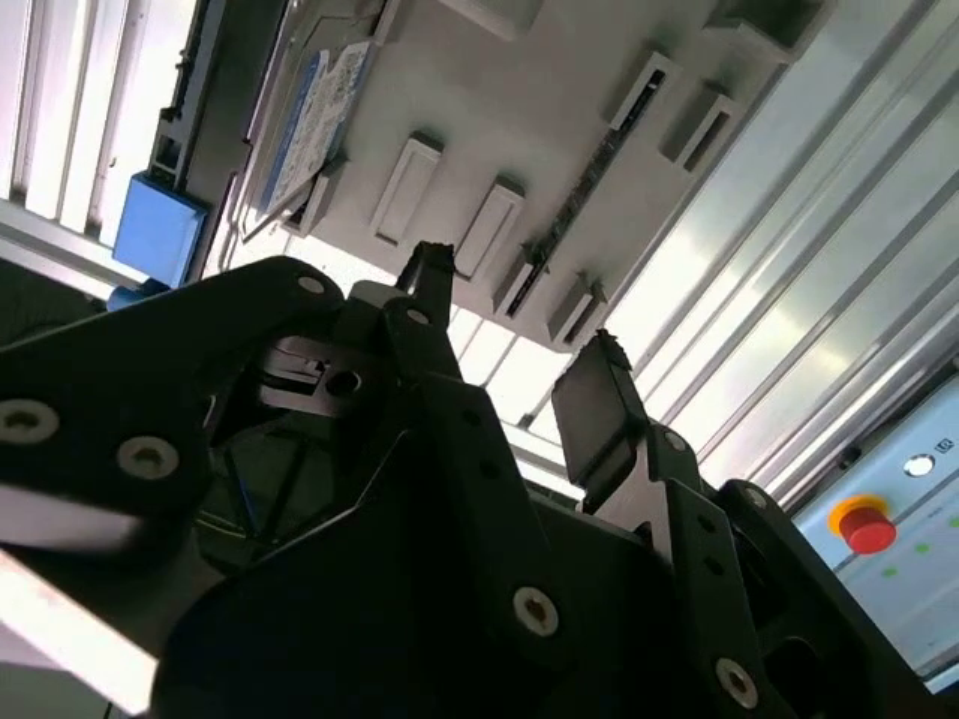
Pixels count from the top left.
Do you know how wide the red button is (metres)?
0.031 metres
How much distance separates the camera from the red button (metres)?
0.365 metres
